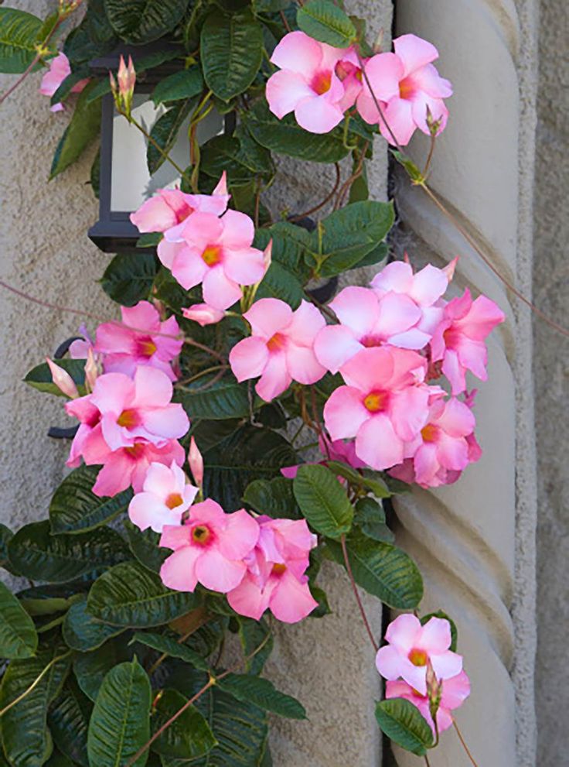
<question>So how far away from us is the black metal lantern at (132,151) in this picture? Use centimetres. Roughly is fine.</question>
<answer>157 cm.</answer>
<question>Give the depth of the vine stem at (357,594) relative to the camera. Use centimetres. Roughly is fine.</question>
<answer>148 cm.</answer>
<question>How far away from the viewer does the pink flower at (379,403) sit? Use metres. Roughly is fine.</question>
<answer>1.36 m.</answer>
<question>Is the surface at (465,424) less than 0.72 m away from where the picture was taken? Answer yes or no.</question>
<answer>No.</answer>
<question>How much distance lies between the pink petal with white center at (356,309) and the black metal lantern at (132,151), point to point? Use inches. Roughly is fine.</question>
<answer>12 in.</answer>
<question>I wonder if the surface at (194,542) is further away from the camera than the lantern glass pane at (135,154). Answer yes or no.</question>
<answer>No.</answer>
